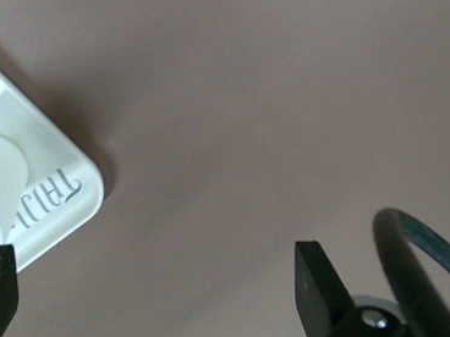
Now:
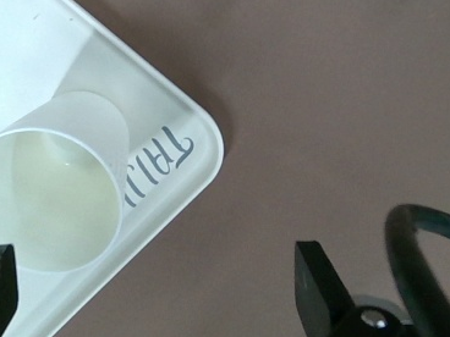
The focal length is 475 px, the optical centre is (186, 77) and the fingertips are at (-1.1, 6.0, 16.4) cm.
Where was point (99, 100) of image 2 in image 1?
[4, 144]
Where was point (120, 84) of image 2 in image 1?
[24, 131]
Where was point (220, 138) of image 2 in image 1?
[101, 185]
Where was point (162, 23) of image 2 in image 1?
[64, 88]
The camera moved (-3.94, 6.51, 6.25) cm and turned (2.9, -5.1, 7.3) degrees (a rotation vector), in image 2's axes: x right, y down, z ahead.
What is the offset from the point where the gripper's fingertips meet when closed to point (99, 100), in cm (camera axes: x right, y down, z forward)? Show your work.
Same point in image 1: (4, 144)
Lens distortion: small
Without the rotation = (4, 144) rotated by (-2.9, 5.1, -7.3) degrees = (61, 186)
Disparity in y = 186 − 100 = 86 px
Pixels from centre = 186 − 77 = 109 px
Depth = (focal length × move down − pixels from centre × move ahead) / disparity = (475 × 6.51 − 109 × 6.25) / 86 = (3092.25 − 681.25) / 86 = 2411 / 86 = 28.0 cm
Right of the camera = (x − centre x) × depth / focal length = (99 − 186) × 28.0 / 475 = -5.1 cm
Down from the camera = (y − centre y) × depth / focal length = (100 − 77) × 28.0 / 475 = 1.4 cm
Offset = (right, down, depth) − fingertips = (-5.1, 1.4, 28.0) − (-1.1, 6.0, 16.4) = (-4.0, -4.6, 11.6) cm
Would the fingertips close on that exact spot? no
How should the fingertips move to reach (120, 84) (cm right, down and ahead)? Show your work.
Same point in image 1: (24, 131)
Lens distortion: small
Without the rotation = (24, 131) rotated by (-2.9, 5.1, -7.3) degrees = (78, 171)
Disparity in y = 171 − 84 = 87 px
Pixels from centre = 171 − 77 = 94 px
Depth = (focal length × move down − pixels from centre × move ahead) / disparity = (475 × 6.51 − 94 × 6.25) / 87 = (3092.25 − 587.5) / 87 = 2504.75 / 87 = 28.8 cm
Right of the camera = (x − centre x) × depth / focal length = (120 − 186) × 28.8 / 475 = -4.0 cm
Down from the camera = (y − centre y) × depth / focal length = (84 − 77) × 28.8 / 475 = 0.4 cm
Offset = (right, down, depth) − fingertips = (-4.0, 0.4, 28.8) − (-1.1, 6.0, 16.4) = (-2.9, -5.6, 12.4) cm
Would the fingertips close on that exact spot? no
